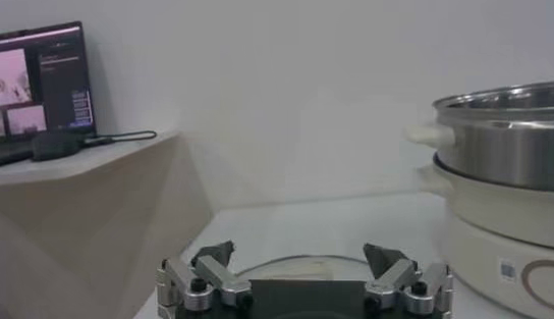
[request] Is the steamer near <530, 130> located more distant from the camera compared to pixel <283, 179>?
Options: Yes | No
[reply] No
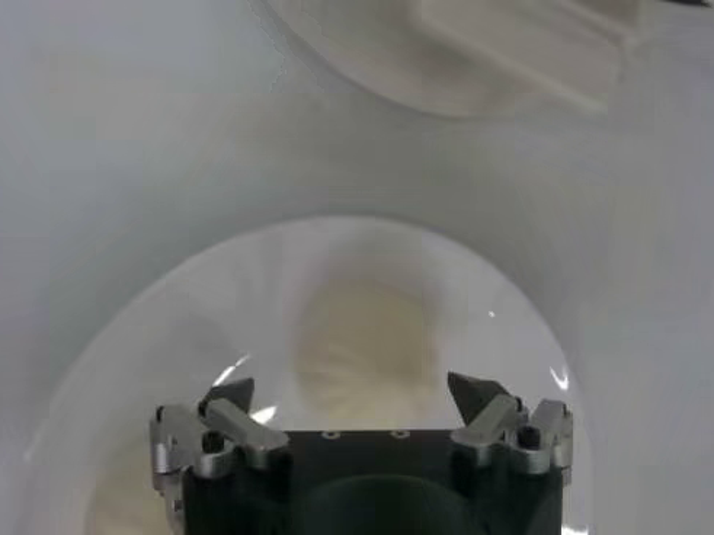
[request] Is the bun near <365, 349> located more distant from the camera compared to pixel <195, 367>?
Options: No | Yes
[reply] Yes
